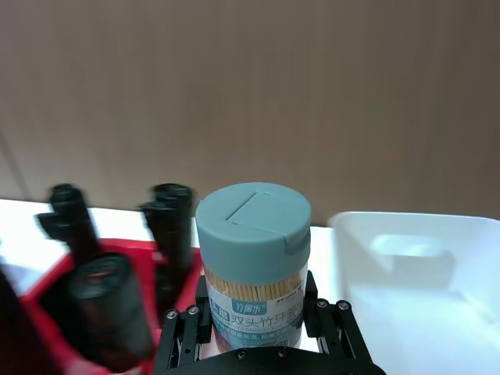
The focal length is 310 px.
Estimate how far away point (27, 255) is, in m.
0.49
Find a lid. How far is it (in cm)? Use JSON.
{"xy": [254, 224], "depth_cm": 11.1}
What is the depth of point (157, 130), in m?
0.49
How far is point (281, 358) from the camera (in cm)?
11.1
